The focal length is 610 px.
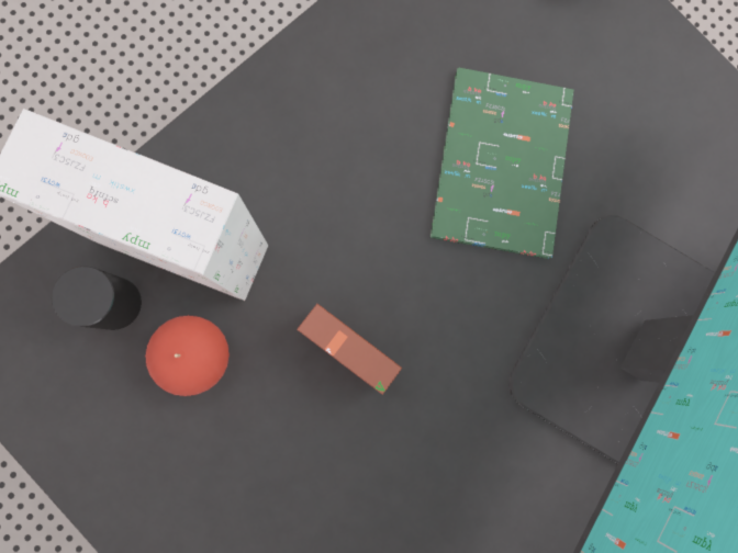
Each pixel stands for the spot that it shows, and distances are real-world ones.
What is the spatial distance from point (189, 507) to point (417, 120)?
440 mm

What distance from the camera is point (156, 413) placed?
0.580 m

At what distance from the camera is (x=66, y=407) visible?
22.66 inches

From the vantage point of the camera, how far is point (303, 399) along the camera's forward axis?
589 mm

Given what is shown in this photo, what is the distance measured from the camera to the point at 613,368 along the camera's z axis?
0.602 m

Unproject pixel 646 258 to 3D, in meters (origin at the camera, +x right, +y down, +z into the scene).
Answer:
(0.282, -0.018, 0.618)

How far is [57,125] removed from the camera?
0.409m

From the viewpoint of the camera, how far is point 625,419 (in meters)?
0.596

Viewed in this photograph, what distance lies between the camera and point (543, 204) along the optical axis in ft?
2.030

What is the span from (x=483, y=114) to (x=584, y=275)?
7.63 inches

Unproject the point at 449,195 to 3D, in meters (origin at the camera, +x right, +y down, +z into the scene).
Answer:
(0.081, -0.081, 0.614)

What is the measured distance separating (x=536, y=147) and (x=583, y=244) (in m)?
0.110

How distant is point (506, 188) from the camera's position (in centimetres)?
61.9

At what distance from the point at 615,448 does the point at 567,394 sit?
0.069 meters

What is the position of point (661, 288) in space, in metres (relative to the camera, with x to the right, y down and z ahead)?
(0.296, 0.012, 0.615)

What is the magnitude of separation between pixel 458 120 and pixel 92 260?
1.275 ft

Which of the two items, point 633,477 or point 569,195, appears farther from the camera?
point 569,195

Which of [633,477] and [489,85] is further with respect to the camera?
[489,85]

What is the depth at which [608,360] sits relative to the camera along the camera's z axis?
602mm

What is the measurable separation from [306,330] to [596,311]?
29.2cm
